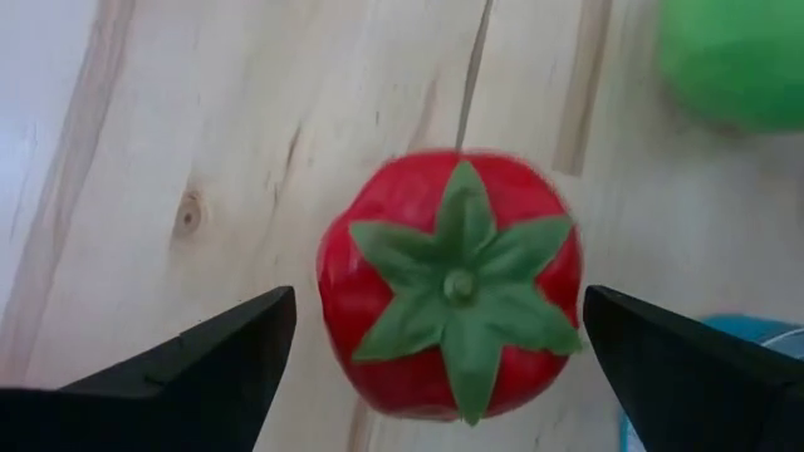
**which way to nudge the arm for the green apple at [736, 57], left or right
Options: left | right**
right

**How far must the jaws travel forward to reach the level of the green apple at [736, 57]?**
2 cm.

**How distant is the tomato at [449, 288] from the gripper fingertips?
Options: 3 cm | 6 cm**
3 cm

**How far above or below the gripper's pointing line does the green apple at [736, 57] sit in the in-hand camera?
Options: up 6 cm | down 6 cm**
up 6 cm

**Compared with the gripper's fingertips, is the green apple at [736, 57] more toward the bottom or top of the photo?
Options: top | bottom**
top

